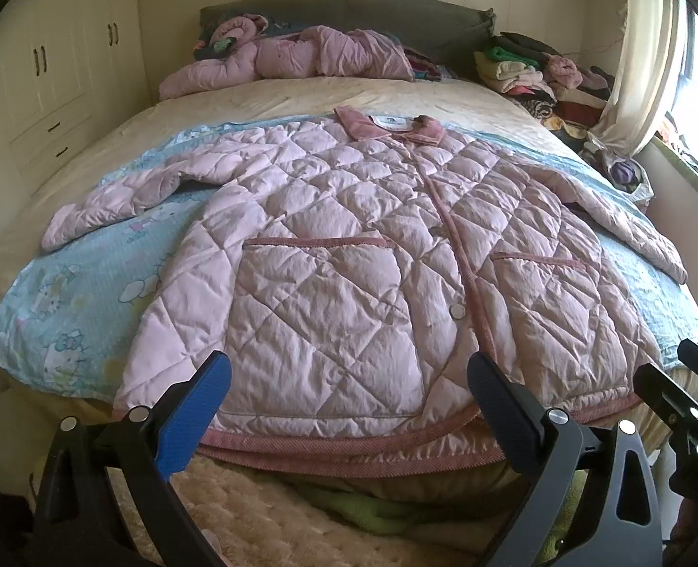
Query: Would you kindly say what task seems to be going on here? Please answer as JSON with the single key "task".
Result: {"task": "folding a jacket laid out on a bed"}
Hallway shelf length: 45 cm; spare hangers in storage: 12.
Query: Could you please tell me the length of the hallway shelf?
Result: 45 cm
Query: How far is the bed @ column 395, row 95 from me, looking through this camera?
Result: Its depth is about 35 in.
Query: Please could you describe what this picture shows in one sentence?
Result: A pink quilted jacket lies spread out on a light blue cartoon-patterned cloth on a bed, with piles of folded clothes behind it and black gripper parts in the foreground.
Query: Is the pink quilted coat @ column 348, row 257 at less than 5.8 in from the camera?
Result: No.
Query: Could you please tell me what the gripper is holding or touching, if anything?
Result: Nothing, as far as can be seen
